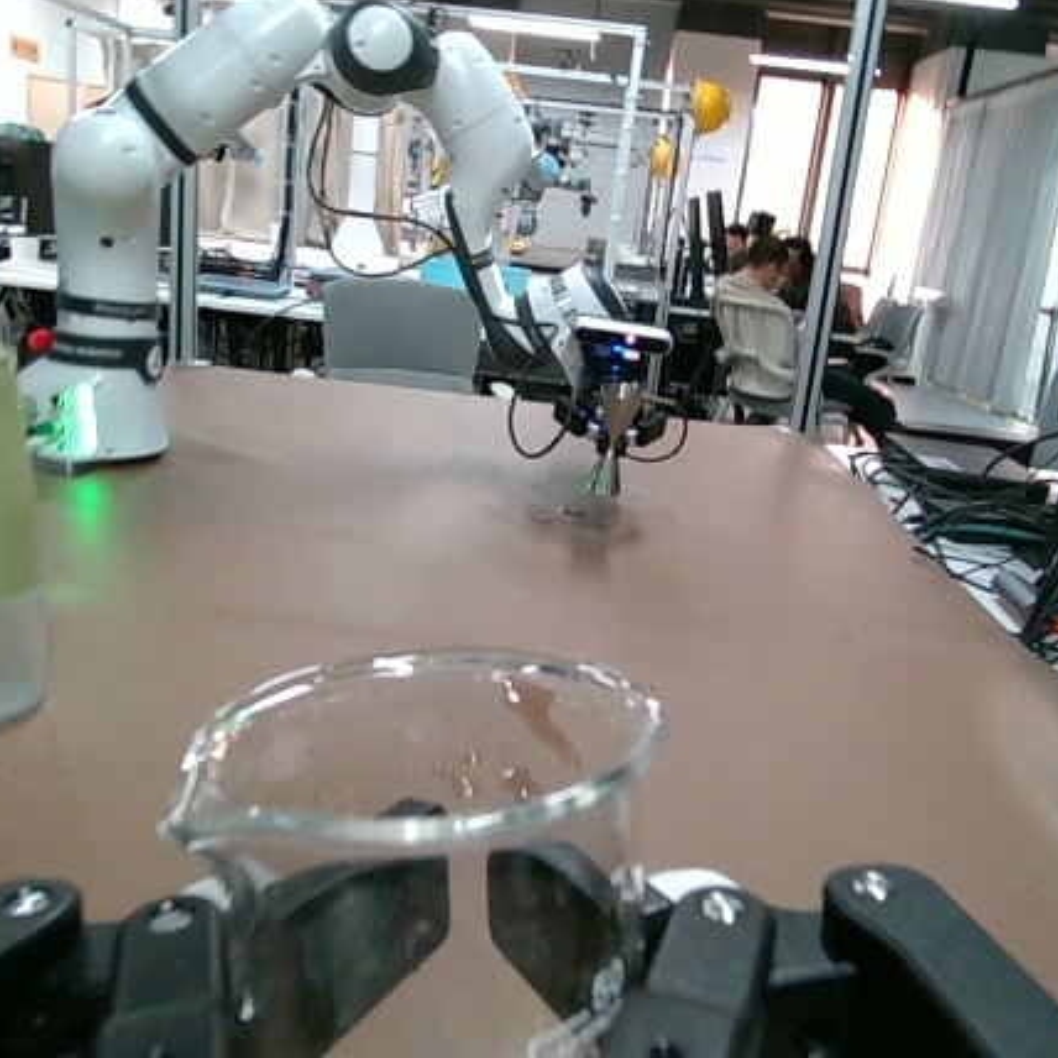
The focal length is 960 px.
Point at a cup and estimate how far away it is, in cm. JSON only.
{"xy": [409, 821], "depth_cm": 9.7}
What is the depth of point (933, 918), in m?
0.098
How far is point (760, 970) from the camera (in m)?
0.102
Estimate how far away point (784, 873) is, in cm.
53.9
